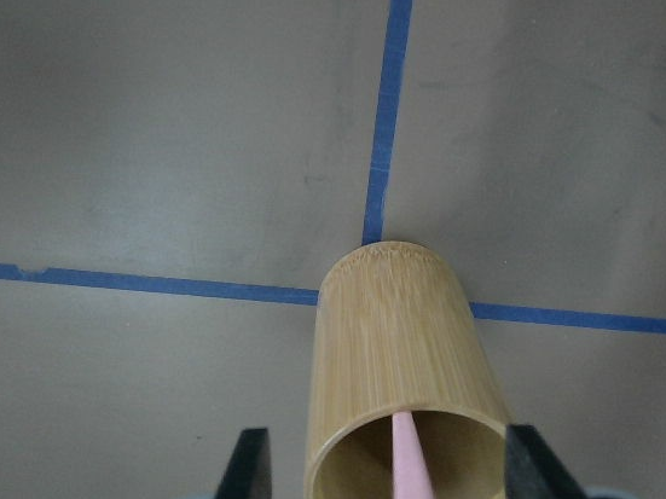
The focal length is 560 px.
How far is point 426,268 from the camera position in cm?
27.2

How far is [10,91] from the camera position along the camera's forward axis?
0.27m

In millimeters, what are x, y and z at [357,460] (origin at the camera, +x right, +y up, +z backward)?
(11, -93, -248)

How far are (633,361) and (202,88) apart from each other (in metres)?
0.28

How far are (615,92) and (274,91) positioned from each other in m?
0.16

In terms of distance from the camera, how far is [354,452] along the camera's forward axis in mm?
252

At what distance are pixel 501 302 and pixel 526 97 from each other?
0.11 meters

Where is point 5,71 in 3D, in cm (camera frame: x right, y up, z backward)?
(-15.1, 8.2, -26.2)

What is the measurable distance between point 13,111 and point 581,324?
0.32 meters

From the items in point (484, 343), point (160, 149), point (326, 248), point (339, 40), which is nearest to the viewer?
point (339, 40)

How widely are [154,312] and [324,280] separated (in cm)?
9.8

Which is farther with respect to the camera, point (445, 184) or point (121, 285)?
point (121, 285)

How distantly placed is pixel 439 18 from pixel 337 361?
155 mm

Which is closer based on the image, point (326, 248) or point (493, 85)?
point (493, 85)

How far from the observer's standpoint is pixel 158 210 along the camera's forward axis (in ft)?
0.95

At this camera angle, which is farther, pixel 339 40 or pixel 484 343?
pixel 484 343

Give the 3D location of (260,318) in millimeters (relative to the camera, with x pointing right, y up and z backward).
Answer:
(-41, -39, -317)

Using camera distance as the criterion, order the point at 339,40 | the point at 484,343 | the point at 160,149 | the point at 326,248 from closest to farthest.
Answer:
the point at 339,40, the point at 160,149, the point at 326,248, the point at 484,343

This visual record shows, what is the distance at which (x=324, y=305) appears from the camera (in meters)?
0.28

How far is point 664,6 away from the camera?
243 mm

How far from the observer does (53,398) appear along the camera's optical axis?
34.5 centimetres

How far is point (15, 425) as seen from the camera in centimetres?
35.5

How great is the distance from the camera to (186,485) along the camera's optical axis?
0.38 meters
